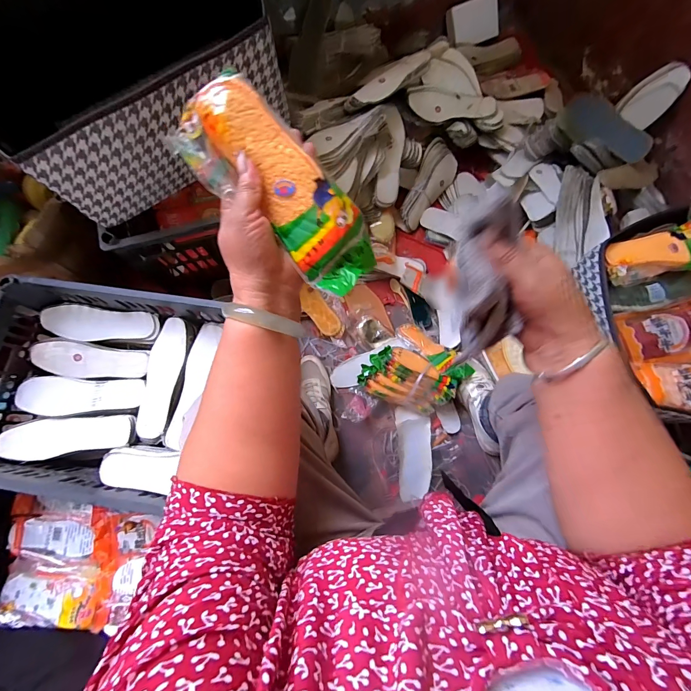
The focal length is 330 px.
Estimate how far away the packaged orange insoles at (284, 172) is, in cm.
28.8
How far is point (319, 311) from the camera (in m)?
0.81
